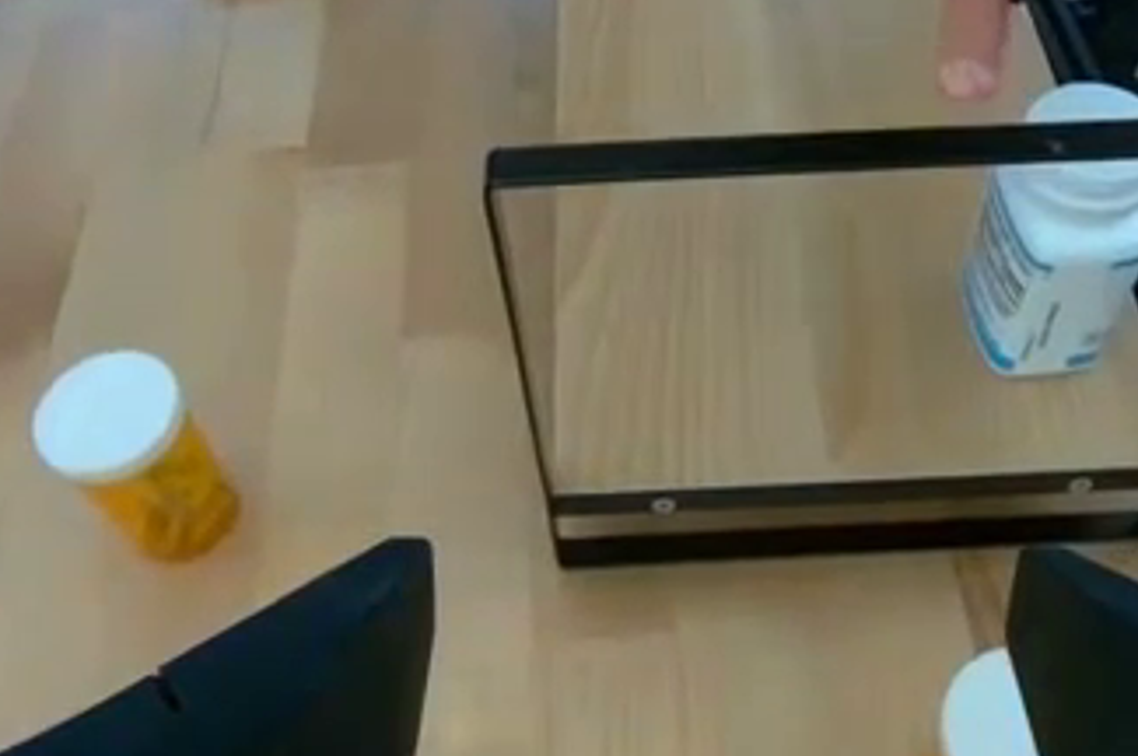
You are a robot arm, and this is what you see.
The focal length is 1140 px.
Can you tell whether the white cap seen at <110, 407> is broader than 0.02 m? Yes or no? Yes.
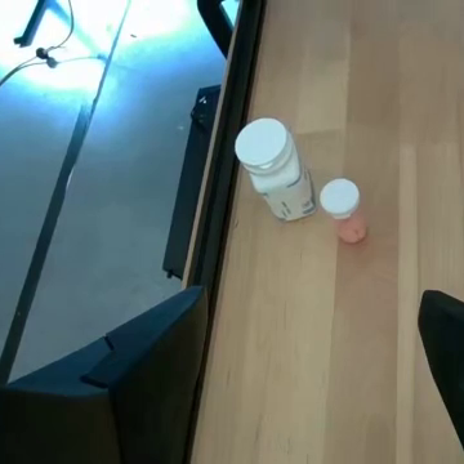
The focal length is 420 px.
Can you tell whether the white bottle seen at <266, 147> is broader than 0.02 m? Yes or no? Yes.
